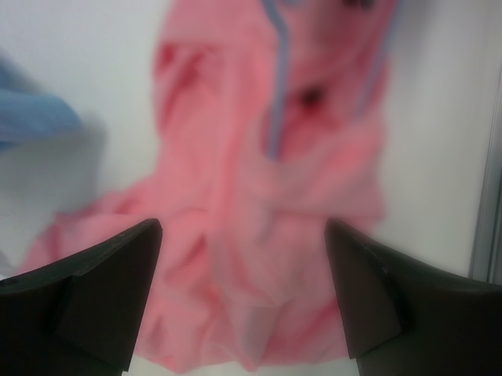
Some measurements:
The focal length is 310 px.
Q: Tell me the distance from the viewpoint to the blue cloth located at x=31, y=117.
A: 22.3 cm
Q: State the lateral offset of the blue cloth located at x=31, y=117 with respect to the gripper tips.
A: Left by 15.7 cm
